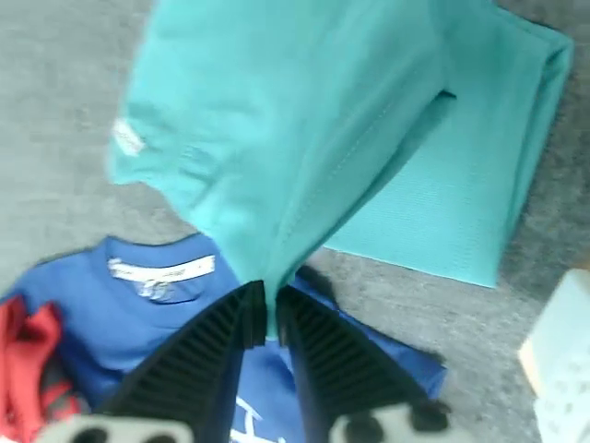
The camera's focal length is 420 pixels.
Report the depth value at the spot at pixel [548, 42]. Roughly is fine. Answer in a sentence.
In this image, the depth of the spot at pixel [548, 42] is roughly 179 mm.
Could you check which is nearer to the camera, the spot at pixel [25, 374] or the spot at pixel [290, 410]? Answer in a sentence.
Of the spot at pixel [290, 410] and the spot at pixel [25, 374], the one nearer the lens is the spot at pixel [290, 410].
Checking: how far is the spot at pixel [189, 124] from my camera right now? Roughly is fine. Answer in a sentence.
The spot at pixel [189, 124] sits 229 mm from the camera.
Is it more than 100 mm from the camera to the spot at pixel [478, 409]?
Yes.
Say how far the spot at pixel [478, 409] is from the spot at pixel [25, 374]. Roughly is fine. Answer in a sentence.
The direct distance between the spot at pixel [478, 409] and the spot at pixel [25, 374] works out to 310 mm.
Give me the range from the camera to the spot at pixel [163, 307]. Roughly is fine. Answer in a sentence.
The depth at the spot at pixel [163, 307] is 300 mm.
